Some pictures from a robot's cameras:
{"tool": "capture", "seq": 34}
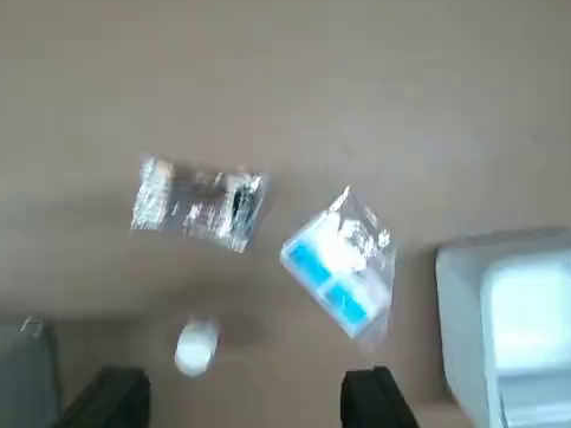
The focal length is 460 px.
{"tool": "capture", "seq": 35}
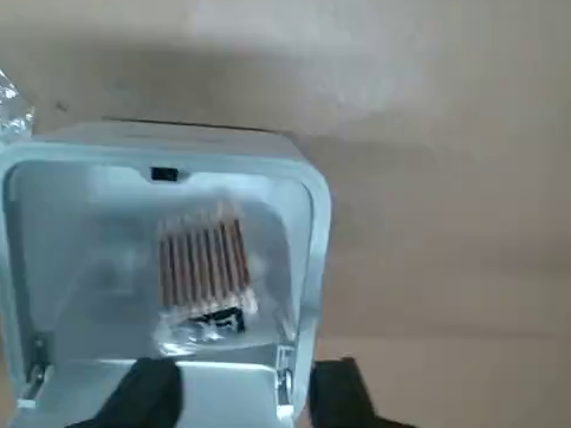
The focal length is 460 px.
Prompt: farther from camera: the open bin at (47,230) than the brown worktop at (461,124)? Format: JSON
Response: {"estimate": false}

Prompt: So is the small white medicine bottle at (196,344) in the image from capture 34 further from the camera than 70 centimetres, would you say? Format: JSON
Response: {"estimate": false}

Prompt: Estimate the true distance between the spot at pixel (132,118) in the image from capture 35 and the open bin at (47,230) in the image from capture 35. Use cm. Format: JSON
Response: {"estimate_cm": 9.4}

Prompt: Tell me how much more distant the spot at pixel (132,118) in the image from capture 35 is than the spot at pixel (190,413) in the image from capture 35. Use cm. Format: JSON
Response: {"estimate_cm": 7.7}

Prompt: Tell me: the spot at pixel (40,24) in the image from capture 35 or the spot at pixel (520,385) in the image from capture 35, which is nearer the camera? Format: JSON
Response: {"estimate": "spot at pixel (40,24) in the image from capture 35"}

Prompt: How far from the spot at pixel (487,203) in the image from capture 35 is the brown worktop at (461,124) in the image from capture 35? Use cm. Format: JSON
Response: {"estimate_cm": 6.2}

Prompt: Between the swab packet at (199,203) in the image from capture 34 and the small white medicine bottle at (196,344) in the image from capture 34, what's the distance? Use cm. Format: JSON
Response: {"estimate_cm": 13.2}

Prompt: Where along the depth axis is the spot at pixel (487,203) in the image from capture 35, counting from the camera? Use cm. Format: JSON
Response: {"estimate_cm": 33.5}

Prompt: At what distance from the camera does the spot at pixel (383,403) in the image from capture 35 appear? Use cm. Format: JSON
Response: {"estimate_cm": 38.6}

